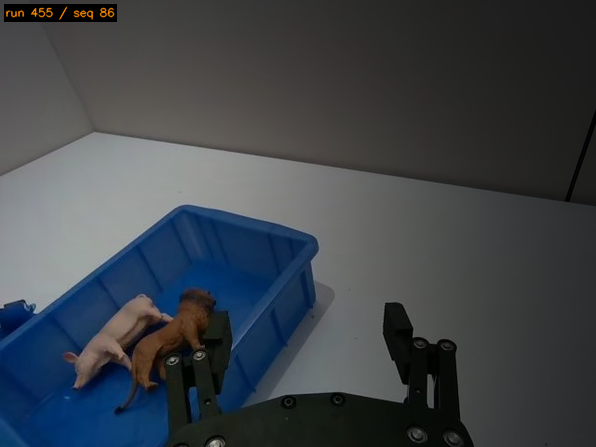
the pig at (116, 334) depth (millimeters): 319
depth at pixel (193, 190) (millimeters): 577
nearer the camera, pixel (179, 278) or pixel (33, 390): pixel (33, 390)
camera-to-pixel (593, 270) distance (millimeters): 335
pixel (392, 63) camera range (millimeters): 437
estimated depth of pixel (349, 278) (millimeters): 379
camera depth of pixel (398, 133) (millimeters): 486
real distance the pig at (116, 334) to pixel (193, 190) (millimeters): 299
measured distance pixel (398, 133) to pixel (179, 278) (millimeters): 331
